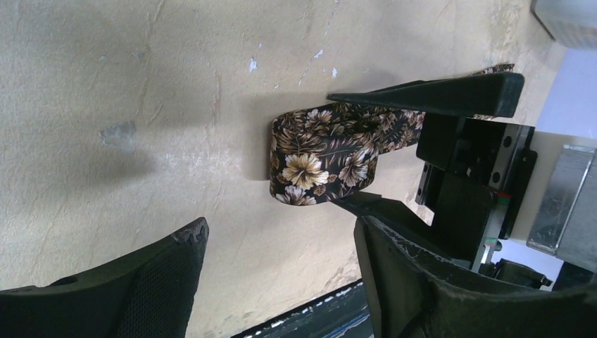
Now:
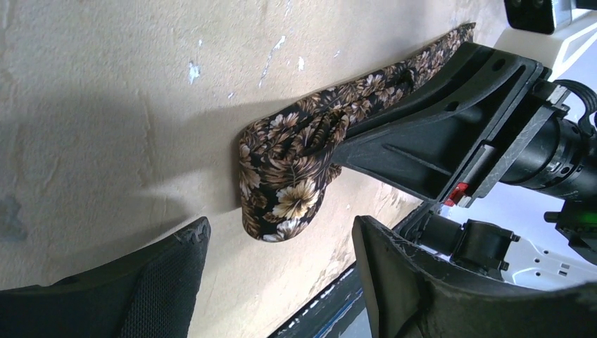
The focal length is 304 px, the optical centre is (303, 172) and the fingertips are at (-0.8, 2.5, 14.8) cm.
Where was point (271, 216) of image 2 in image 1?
[281, 177]
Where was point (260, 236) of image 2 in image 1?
[274, 194]
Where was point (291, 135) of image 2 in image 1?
[323, 127]
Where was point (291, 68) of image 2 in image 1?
[325, 75]
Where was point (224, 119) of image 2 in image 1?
[270, 103]
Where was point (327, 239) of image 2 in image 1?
[347, 237]
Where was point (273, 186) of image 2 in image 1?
[283, 151]
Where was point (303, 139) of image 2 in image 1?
[330, 130]
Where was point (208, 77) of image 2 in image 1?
[262, 70]
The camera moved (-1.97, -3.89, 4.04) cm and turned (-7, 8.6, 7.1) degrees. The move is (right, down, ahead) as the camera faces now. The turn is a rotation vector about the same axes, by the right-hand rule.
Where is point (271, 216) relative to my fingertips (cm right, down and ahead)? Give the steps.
Match in image 1: (281, 177)
Lens distortion: small
Without the rotation = (281, 177) rotated by (7, -8.6, -7.1) degrees = (233, 145)
Disparity in y = 145 - 216 = -71 px
Pixels from centre = 145 - 172 = -27 px
Depth = (focal length * move down - pixels from centre * move ahead) / disparity = (304 * (-3.89) - (-27) * 4.04) / (-71) = (-1182.56 - (-109.08)) / (-71) = -1073.48 / (-71) = 15.1 cm
Right of the camera = (x - centre x) * depth / focal length = (271 - 303) * 15.1 / 304 = -1.6 cm
Down from the camera = (y - centre y) * depth / focal length = (216 - 172) * 15.1 / 304 = 2.2 cm
From the fingertips = (right, down, depth) - fingertips = (-1.6, 2.2, 15.1) - (-0.8, 2.5, 14.8) = (-0.8, -0.3, 0.3) cm
Between the fingers? yes
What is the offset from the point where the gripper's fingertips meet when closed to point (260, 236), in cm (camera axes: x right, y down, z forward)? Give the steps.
Match in image 1: (274, 194)
Lens distortion: small
Without the rotation = (274, 194) rotated by (7, -8.6, -7.1) degrees = (228, 163)
Disparity in y = 163 - 236 = -73 px
Pixels from centre = 163 - 172 = -9 px
Depth = (focal length * move down - pixels from centre * move ahead) / disparity = (304 * (-3.89) - (-9) * 4.04) / (-73) = (-1182.56 - (-36.36)) / (-73) = -1146.2 / (-73) = 15.7 cm
Right of the camera = (x - centre x) * depth / focal length = (260 - 303) * 15.7 / 304 = -2.2 cm
Down from the camera = (y - centre y) * depth / focal length = (236 - 172) * 15.7 / 304 = 3.3 cm
From the fingertips = (right, down, depth) - fingertips = (-2.2, 3.3, 15.7) - (-0.8, 2.5, 14.8) = (-1.4, 0.8, 0.9) cm
Between the fingers? maybe
